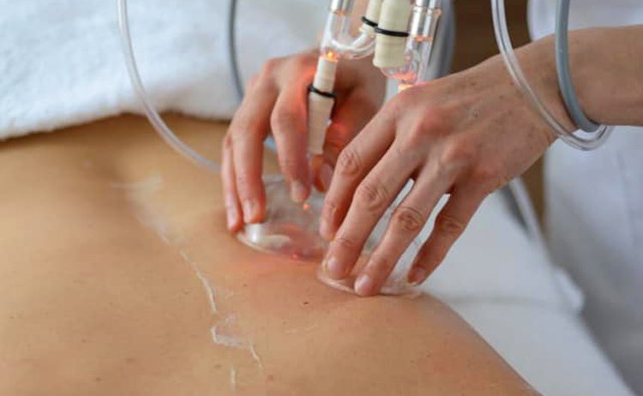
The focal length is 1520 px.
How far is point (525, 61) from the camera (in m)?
0.75
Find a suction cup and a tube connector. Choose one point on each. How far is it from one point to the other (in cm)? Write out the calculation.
Suction cup: pixel (287, 225), depth ≈ 86.7 cm
Tube connector: pixel (321, 104), depth ≈ 83.0 cm
Gap across the image ≈ 7.0 cm
Depth gap = 86.7 - 83.0 = 3.7 cm
Distance = sqrt(gap across the image^2 + depth gap^2) = sqrt(7.0^2 + 3.7^2) = 7.9 cm
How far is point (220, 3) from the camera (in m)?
1.03
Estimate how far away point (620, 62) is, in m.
0.76
